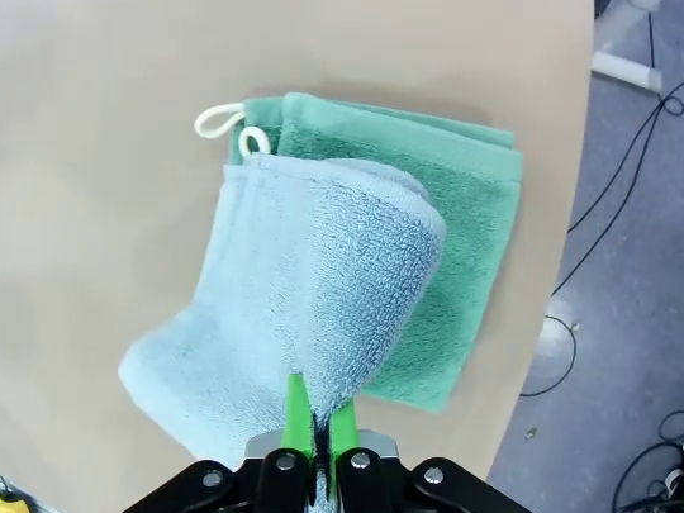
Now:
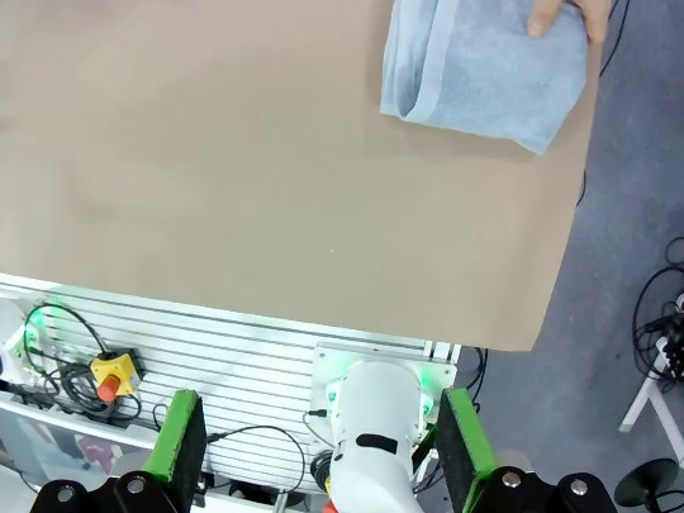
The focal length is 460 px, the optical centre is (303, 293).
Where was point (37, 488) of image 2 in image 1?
out of view
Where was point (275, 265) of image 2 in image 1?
[108, 499]
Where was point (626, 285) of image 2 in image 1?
[610, 463]
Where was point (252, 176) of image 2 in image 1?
[77, 409]
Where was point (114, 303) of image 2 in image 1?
hidden
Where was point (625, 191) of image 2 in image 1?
[620, 364]
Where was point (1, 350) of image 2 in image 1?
out of view
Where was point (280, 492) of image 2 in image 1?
out of view
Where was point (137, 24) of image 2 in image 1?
out of view
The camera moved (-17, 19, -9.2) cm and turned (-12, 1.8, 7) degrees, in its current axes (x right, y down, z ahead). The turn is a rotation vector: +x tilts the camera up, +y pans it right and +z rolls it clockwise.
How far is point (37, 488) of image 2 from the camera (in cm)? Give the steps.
Match in image 1: out of view, so can't triangulate
Estimated depth ≈ 117.2 cm
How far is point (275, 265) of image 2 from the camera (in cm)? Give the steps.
Match in image 1: (108, 499)
Lens distortion: too large to triangulate
Estimated depth ≈ 56.2 cm
